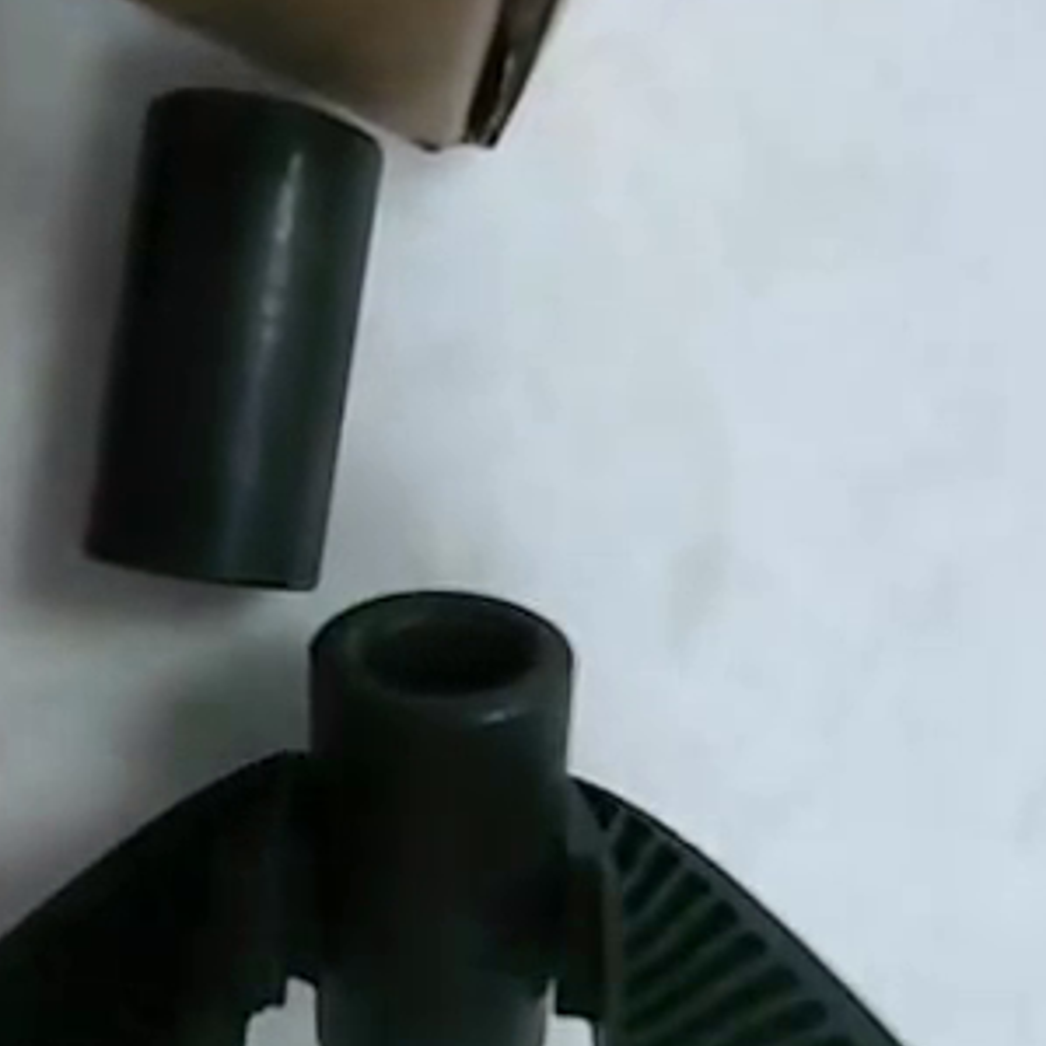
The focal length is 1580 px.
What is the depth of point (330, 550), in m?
0.131
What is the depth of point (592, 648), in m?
0.133
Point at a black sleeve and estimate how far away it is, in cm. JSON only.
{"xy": [446, 736], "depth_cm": 10.7}
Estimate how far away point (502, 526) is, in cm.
13.1
